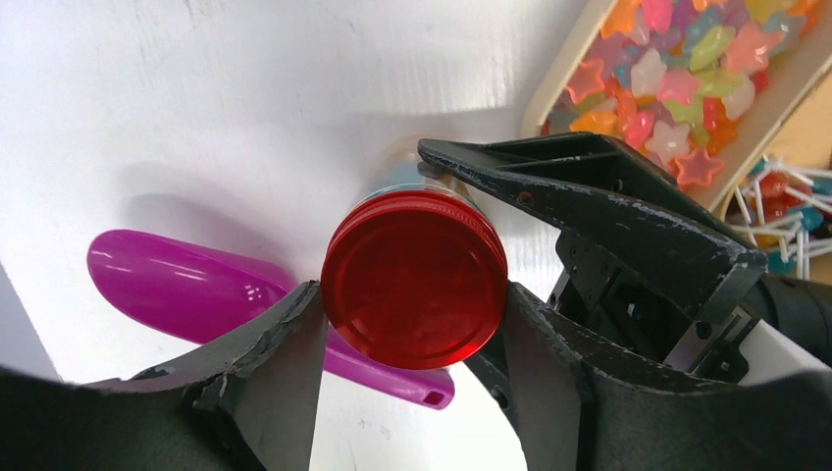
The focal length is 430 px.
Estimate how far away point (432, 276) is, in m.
0.137
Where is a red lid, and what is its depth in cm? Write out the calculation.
Location: (414, 277)
Opposite edges: (323, 269), (506, 289)
Size in the image = √((506 - 323)² + (289 - 269)²) = 184 px
Physical size ≈ 6.0 cm
Distance = focal length × physical size / size in the image = 430 × 6.0 / 184 = 14.0 cm
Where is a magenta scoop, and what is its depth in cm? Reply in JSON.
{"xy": [182, 287], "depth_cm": 23.8}
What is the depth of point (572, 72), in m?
0.189
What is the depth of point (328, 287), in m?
0.139
